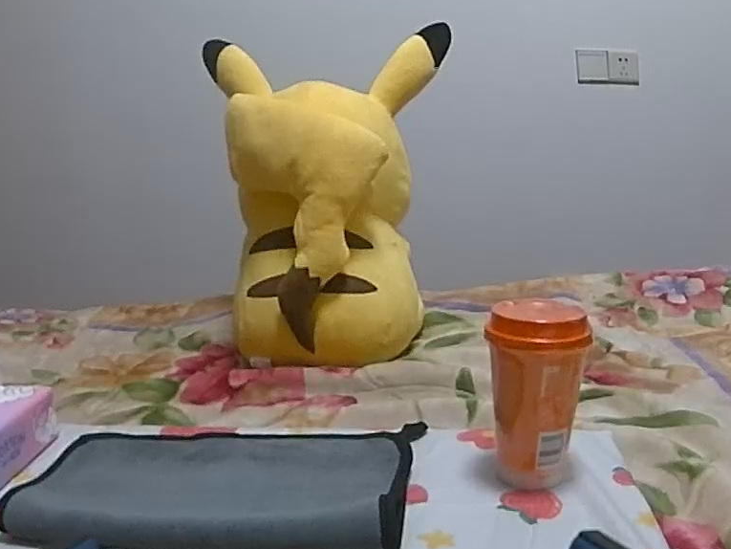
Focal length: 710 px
Moving the orange cup at x=537, y=338 horizontally to reach the grey towel at x=219, y=497: right or left?
Answer:
Left.
Keeping the yellow plush toy at x=314, y=152 where it is, which way must the orange cup at x=537, y=338 be moved to reach it, right or left?
Answer:
Left.
Taking the yellow plush toy at x=314, y=152 as the reference, is the orange cup at x=537, y=338 farther or closer from the camera's point of view?
Answer:
Closer.
For grasp planning: is the width of the orange cup at x=537, y=338 less than 3 cm? True or false?
Answer:
False.
In the wrist camera image, which vertical direction is the grey towel at x=219, y=497 from the yellow plush toy at x=314, y=152? Reply with down or up.
Answer:
Down.
From what you can see on screen, is the yellow plush toy at x=314, y=152 up or down from the orange cup at x=537, y=338?
Answer:
Up.
